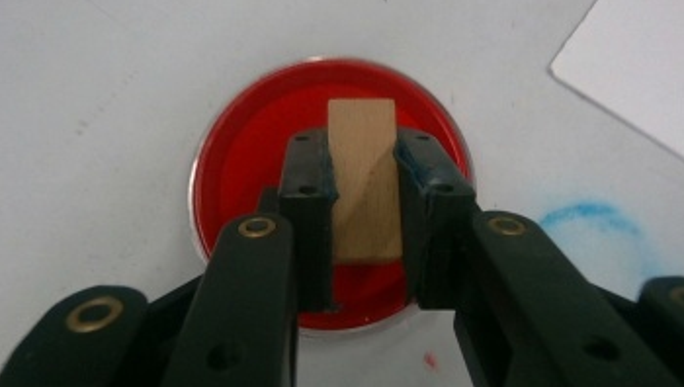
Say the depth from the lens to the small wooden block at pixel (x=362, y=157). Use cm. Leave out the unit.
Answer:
10.2
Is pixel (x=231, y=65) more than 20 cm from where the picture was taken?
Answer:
Nope
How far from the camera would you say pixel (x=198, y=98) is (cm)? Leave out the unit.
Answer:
13.8
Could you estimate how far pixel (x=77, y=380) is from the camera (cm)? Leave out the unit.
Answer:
4.9
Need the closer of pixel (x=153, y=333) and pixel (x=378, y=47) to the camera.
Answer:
pixel (x=153, y=333)
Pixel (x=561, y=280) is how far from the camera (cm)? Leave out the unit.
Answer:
6.4
